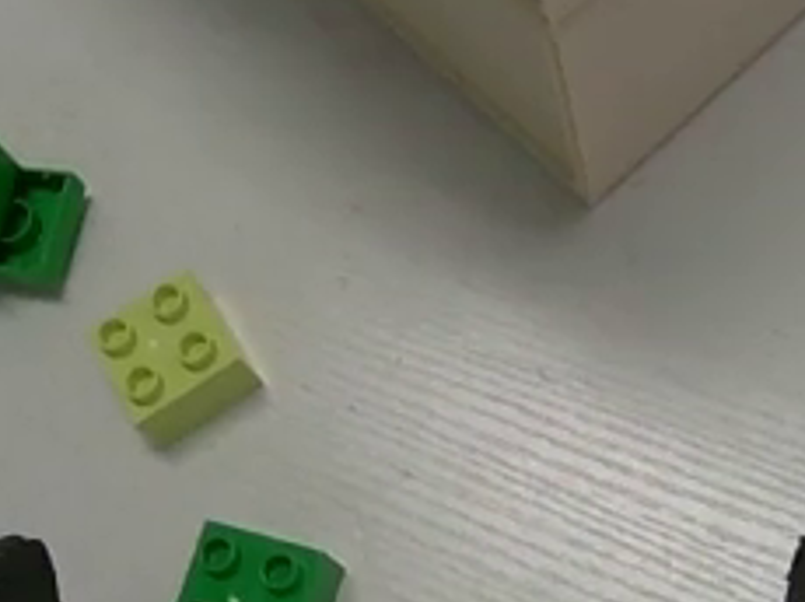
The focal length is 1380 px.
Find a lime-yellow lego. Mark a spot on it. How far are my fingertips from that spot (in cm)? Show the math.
Where the fingertips would meet: pixel (418, 576), depth ≈ 14.9 cm
Lime-yellow lego: pixel (169, 348), depth ≈ 34.8 cm
Ahead = object depth - fingertip depth = 34.8 - 14.9 = 19.9 cm
Right of the fingertips ≈ -7.2 cm
Down from the fingertips ≈ -3.6 cm
Total distance = √(ahead² + right² + down²) = √(19.9² + (-7.2)² + (-3.6)²) = 21.5 cm
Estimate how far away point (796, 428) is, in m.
0.33
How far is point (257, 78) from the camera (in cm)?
39.1
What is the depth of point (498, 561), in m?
0.33
